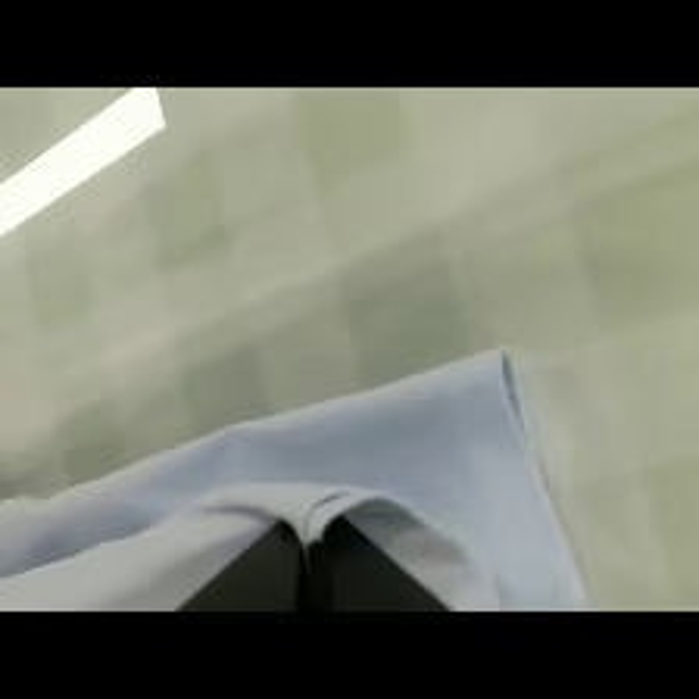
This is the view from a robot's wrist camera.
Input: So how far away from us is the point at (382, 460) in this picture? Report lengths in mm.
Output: About 231 millimeters from the camera.
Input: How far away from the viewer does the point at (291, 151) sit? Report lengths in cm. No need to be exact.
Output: It's roughly 27 centimeters from the lens.
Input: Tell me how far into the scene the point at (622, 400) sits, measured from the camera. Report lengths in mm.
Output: Its depth is about 205 millimeters.
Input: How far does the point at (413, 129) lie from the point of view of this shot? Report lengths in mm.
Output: 241 millimeters or so.
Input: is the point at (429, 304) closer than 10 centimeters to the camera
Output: No.
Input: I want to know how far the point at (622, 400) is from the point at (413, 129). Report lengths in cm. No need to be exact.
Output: It's about 11 centimeters.
